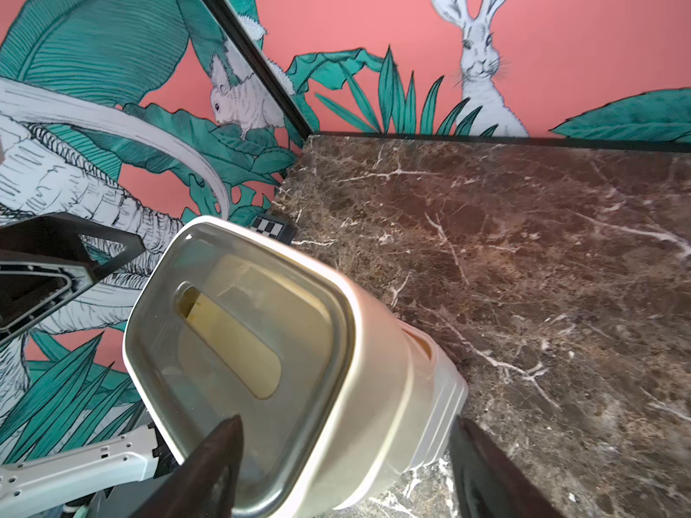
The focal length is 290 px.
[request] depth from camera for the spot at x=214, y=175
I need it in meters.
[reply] about 0.755m
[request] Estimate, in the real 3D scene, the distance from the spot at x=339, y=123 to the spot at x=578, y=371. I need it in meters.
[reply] about 0.738m
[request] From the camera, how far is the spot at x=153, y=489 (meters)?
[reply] about 0.440m
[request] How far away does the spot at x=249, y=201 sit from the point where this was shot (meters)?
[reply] about 0.852m
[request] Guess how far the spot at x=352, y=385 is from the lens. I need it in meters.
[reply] about 0.124m
